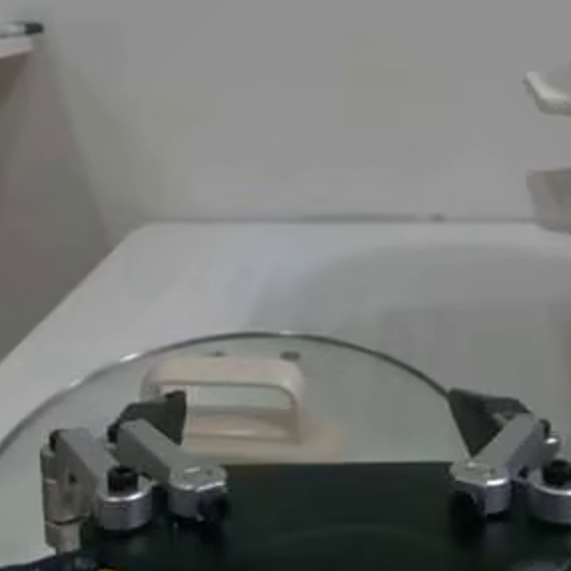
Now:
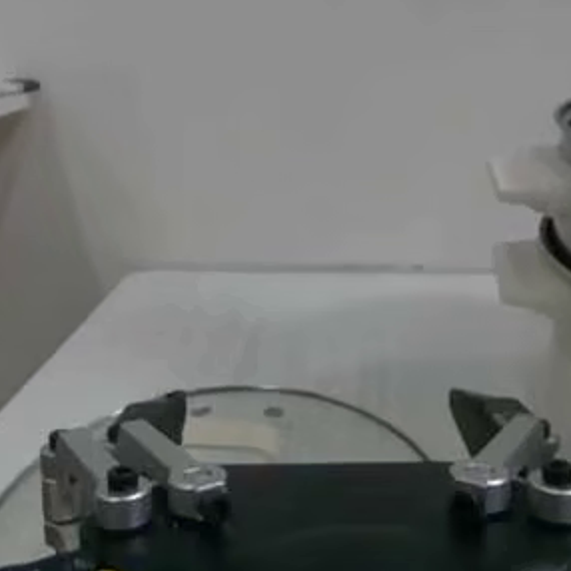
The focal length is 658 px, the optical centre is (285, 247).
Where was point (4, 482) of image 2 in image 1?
[4, 430]
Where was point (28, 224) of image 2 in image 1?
[34, 176]
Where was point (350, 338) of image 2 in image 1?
[369, 285]
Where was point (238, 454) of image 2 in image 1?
[253, 391]
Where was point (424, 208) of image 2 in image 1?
[446, 154]
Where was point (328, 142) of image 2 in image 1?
[345, 84]
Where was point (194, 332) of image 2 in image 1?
[205, 281]
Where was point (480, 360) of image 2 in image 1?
[507, 306]
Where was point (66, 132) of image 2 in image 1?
[71, 78]
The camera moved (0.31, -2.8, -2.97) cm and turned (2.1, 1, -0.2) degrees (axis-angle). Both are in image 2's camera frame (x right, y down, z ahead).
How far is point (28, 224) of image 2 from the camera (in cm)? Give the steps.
In image 1: (34, 176)
Lens distortion: small
Corrected for the turn = (34, 176) rotated by (-2.1, -1, 0.2) degrees = (22, 199)
Disparity in y = 199 - 224 = -25 px
Pixels from centre = 199 - 247 = -48 px
Depth = (focal length * move down - pixels from centre * move ahead) / disparity = (658 * (-2.8) - (-48) * (-2.97)) / (-25) = (-1842.4 - 142.56) / (-25) = -1984.96 / (-25) = 79.4 cm
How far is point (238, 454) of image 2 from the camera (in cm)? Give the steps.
In image 1: (253, 391)
Lens distortion: small
Corrected for the turn = (253, 391) rotated by (-2.1, -1, 0.2) degrees = (241, 417)
Disparity in y = 417 - 454 = -37 px
Pixels from centre = 417 - 247 = 170 px
Depth = (focal length * move down - pixels from centre * move ahead) / disparity = (658 * (-2.8) - 170 * (-2.97)) / (-37) = (-1842.4 - (-504.9)) / (-37) = -1337.5 / (-37) = 36.1 cm
